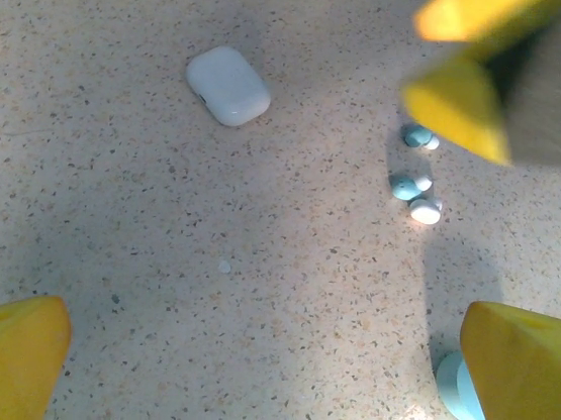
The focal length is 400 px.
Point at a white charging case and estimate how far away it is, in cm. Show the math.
Location: (221, 77)
Opposite edges: (203, 53), (253, 118)
Span in pixels = √((253 - 203)² + (118 - 53)²) = 82 px
True span ≈ 5.9 cm
Depth = focal length · true span / span in pixels = 400 · 5.9 / 82 = 28.8 cm
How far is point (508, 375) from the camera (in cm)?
7.6
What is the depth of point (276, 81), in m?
0.31
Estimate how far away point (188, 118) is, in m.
0.28
